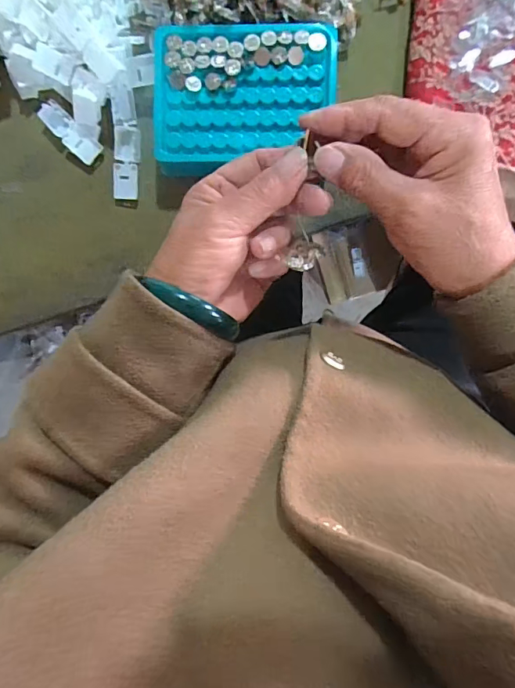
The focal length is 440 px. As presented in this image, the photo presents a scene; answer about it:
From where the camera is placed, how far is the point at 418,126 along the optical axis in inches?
8.37

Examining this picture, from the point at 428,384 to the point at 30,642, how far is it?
0.219m

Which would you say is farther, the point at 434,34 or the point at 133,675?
the point at 434,34

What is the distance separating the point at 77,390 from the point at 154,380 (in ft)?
0.136

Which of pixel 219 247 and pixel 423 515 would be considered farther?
pixel 219 247

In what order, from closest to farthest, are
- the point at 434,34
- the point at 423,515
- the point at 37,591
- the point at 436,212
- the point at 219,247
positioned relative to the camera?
the point at 37,591
the point at 423,515
the point at 436,212
the point at 219,247
the point at 434,34

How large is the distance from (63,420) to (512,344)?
24.7 centimetres

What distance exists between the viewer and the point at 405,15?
1.093 feet

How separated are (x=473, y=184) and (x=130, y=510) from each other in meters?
0.213

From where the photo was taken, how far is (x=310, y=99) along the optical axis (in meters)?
0.316

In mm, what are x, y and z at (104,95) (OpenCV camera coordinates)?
(-117, -190, 337)

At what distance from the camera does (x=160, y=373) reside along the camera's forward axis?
249 mm

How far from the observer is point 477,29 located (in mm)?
320

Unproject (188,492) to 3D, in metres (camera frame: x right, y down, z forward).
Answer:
(-0.029, 0.062, 0.185)

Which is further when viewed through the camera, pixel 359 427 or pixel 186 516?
pixel 359 427

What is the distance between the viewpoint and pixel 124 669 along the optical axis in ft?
0.474

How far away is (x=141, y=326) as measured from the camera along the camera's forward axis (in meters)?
0.239

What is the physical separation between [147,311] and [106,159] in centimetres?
18.7

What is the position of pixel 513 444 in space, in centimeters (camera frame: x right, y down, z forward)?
(14.2, 5.6, 24.6)

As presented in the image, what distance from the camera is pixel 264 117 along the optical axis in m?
0.318

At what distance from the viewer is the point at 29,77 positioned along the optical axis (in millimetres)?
335

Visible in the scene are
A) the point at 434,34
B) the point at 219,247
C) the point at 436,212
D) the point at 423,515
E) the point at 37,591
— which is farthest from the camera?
the point at 434,34

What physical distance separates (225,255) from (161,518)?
136 mm
